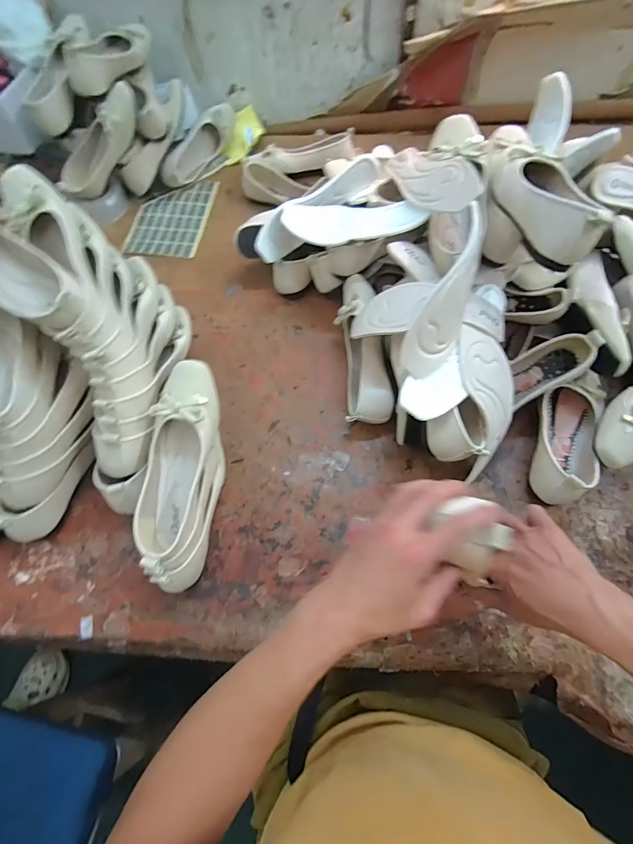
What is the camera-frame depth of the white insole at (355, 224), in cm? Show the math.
Edges: (280, 222), (428, 218)
Physical size across the view: about 23.1 cm
Apparent size = sqrt((428 - 280)^2 + (222 - 218)^2) = 148 px
Focal length: about 380 px
Distance from the camera = focal length * physical size / apparent size = 380 * 23.1 / 148 = 59.3 cm
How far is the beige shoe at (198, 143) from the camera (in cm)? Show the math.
Edges: (234, 111), (168, 187)
Physical size across the view: about 24.4 cm
Apparent size = sqrt((234 - 168)^2 + (187 - 111)^2) = 101 px
Distance from the camera = focal length * physical size / apparent size = 380 * 24.4 / 101 = 91.8 cm
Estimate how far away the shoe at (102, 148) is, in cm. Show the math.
Edges: (131, 86), (67, 196)
Physical size across the view: about 26.7 cm
Apparent size = sqrt((131 - 67)^2 + (196 - 86)^2) = 127 px
Distance from the camera = focal length * physical size / apparent size = 380 * 26.7 / 127 = 79.9 cm
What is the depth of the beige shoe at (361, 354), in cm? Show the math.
Edges: (354, 274), (373, 424)
Physical size across the view: about 24.7 cm
Apparent size = sqrt((373 - 354)^2 + (424 - 274)^2) = 151 px
Distance from the camera = focal length * physical size / apparent size = 380 * 24.7 / 151 = 62.2 cm
